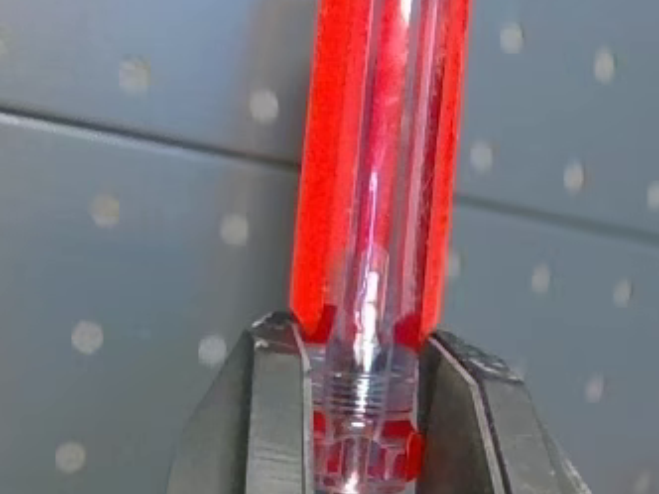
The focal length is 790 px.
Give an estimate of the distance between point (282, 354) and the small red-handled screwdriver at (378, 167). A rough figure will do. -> About 0.03 metres, straight-line.
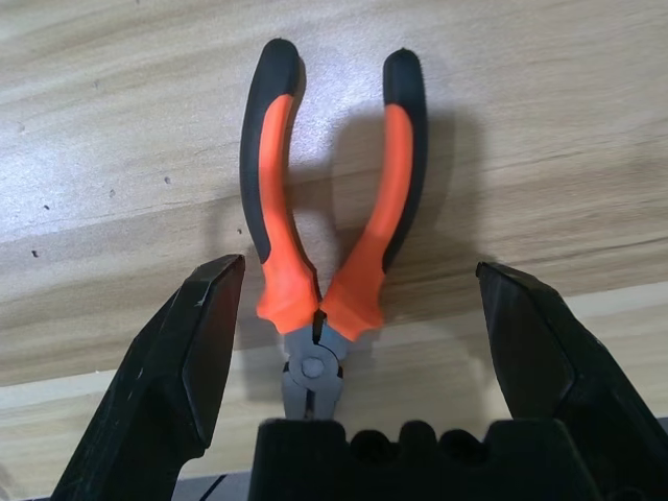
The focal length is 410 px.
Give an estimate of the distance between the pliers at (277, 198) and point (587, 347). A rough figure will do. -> About 0.09 metres, straight-line.
